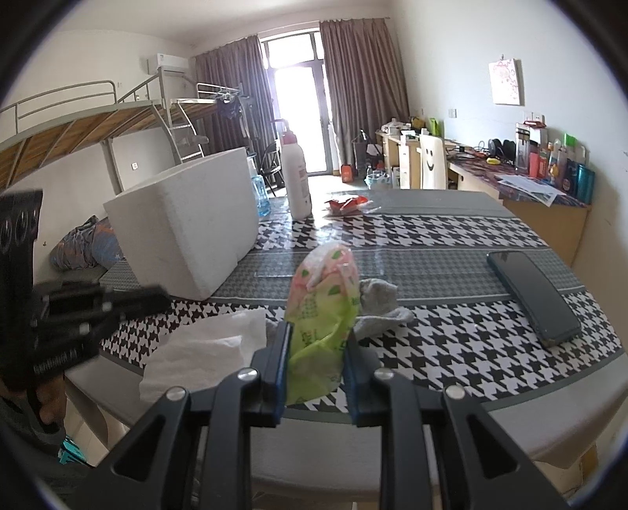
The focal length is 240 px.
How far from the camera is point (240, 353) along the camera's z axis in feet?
0.60

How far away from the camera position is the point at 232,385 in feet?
0.24

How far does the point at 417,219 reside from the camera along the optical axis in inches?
15.96

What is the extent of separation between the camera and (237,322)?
209 millimetres

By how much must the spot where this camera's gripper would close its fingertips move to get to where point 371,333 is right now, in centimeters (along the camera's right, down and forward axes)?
(4.9, 2.1, 7.2)

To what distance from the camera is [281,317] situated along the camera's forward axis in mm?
250

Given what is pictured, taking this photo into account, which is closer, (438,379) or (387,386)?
(387,386)

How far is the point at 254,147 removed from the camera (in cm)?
341.9

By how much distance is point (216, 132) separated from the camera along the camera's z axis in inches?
134.48

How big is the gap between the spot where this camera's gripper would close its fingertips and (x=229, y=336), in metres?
0.11

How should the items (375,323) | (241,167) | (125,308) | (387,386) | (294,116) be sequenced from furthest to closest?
(294,116) > (241,167) > (375,323) > (125,308) > (387,386)

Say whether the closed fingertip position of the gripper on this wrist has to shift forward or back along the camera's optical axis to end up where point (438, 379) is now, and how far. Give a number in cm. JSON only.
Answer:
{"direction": "forward", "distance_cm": 3.2}

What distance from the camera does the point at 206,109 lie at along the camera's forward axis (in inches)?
95.07

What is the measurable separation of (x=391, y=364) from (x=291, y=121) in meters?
4.08

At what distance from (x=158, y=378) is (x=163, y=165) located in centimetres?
348.3

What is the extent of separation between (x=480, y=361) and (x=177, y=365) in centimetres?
27.3

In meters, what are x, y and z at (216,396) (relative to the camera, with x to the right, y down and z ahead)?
(-0.032, 0.042, 0.066)

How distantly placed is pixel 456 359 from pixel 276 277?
0.760 feet

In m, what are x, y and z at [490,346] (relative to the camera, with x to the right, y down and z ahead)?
(0.164, 0.074, 0.172)

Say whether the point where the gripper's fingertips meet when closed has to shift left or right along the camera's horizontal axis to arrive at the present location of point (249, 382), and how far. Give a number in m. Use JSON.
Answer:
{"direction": "left", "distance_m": 0.024}

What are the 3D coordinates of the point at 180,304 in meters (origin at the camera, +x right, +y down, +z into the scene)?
(-0.182, 0.050, 0.289)

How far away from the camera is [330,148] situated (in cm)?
360.4

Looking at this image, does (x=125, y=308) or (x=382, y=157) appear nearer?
(x=125, y=308)

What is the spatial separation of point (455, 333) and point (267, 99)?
402.5 cm

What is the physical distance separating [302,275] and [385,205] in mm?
396

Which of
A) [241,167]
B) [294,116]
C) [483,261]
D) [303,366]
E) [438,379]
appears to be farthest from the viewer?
[294,116]

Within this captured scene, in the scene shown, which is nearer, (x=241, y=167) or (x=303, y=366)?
(x=303, y=366)
